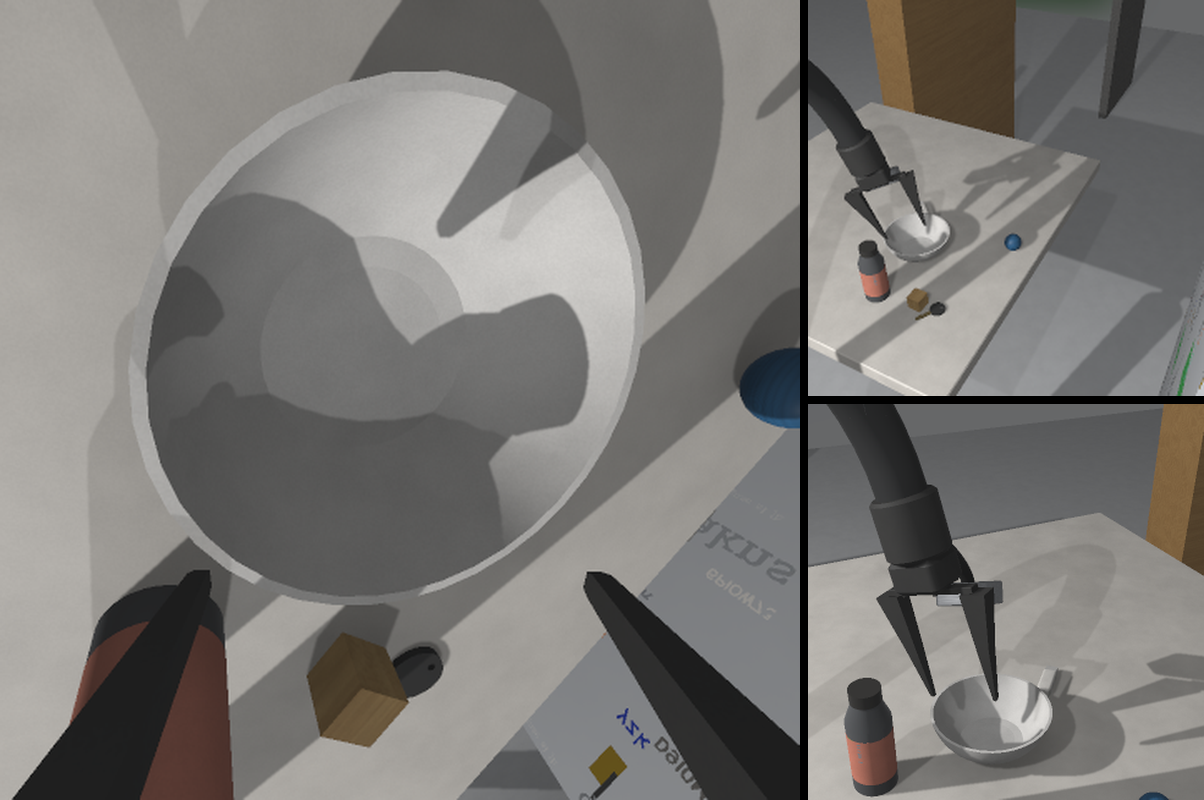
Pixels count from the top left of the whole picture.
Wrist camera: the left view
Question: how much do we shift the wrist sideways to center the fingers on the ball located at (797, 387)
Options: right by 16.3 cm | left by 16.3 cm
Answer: right by 16.3 cm

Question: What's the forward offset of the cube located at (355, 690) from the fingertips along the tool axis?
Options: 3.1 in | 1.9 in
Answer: 1.9 in

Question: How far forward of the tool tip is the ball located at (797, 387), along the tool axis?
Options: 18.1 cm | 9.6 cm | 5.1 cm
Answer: 9.6 cm

